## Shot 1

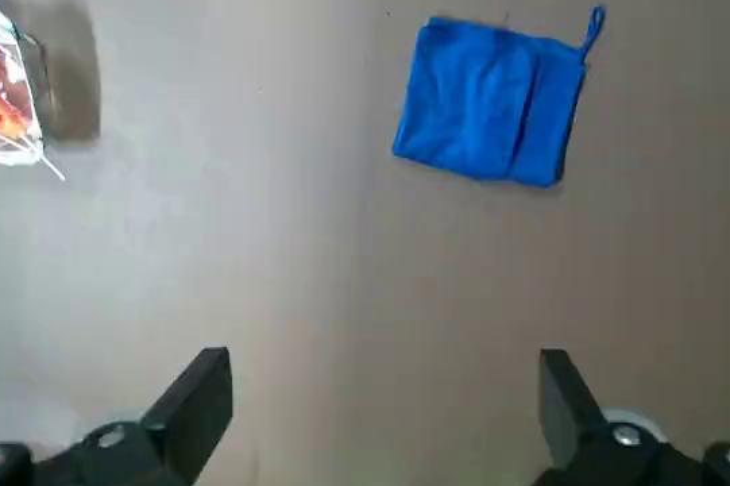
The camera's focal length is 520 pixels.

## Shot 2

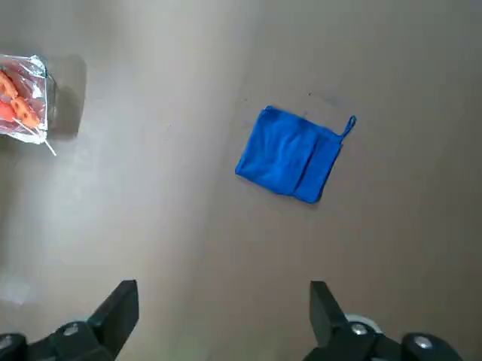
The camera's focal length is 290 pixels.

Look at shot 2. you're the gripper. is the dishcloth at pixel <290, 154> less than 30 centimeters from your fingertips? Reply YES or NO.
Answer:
NO
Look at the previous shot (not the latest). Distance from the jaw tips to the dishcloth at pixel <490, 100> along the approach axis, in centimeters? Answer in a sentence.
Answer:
I'd say 38.5 centimeters.
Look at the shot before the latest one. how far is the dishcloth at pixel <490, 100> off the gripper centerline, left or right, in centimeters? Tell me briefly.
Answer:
Roughly 8.1 centimeters right for the dishcloth at pixel <490, 100>.
